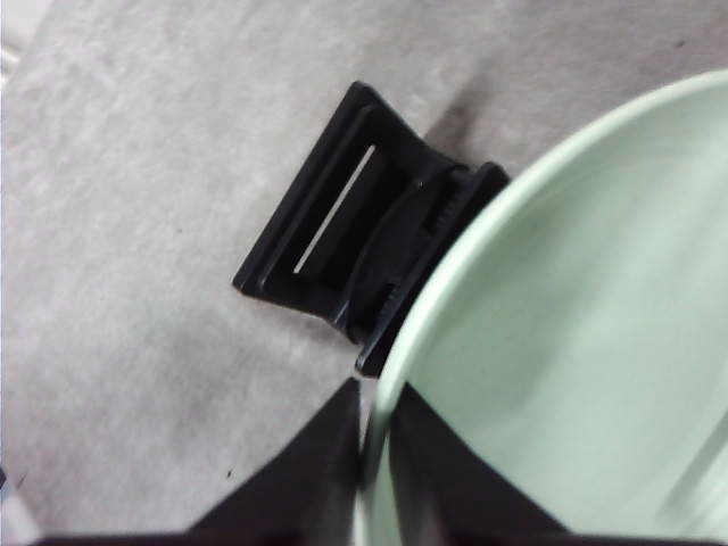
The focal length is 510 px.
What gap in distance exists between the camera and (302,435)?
0.092 metres

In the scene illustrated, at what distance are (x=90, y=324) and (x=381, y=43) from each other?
30.7cm

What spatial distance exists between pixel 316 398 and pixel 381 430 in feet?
0.686

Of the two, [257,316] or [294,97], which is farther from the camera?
[294,97]

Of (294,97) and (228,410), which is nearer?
(228,410)

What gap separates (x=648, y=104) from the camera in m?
0.103

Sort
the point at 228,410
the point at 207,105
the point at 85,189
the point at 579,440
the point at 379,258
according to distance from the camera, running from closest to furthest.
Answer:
1. the point at 579,440
2. the point at 379,258
3. the point at 228,410
4. the point at 207,105
5. the point at 85,189

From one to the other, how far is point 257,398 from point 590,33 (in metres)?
0.284

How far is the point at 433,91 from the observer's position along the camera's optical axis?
309 millimetres

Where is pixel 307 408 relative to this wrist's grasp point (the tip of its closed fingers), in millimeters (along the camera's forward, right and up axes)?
(183, -40, -53)

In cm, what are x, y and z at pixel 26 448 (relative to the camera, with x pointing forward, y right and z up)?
(41.4, -27.9, -14.3)

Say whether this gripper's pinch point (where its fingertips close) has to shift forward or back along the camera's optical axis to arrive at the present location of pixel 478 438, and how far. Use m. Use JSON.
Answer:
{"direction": "forward", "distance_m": 0.022}

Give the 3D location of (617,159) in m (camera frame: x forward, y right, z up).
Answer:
(0.121, 0.057, 0.026)

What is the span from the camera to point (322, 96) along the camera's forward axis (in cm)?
34.7

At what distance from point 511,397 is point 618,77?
0.648ft

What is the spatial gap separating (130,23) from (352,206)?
345 millimetres

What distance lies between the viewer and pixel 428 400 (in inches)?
5.13

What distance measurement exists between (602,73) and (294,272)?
19.0 cm

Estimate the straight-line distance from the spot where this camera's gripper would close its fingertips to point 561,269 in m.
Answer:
0.060

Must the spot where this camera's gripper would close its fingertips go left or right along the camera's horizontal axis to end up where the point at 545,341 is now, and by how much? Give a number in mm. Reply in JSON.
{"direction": "right", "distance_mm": 48}

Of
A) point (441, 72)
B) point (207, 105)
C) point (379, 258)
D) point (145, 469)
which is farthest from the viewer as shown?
point (207, 105)

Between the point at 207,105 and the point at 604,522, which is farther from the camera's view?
the point at 207,105

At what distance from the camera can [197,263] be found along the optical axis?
370 millimetres

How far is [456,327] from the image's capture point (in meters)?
0.128

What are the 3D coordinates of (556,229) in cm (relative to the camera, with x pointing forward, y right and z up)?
(13.0, 4.6, 1.1)

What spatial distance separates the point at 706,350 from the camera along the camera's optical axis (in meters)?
0.171

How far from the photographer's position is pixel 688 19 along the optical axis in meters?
0.252
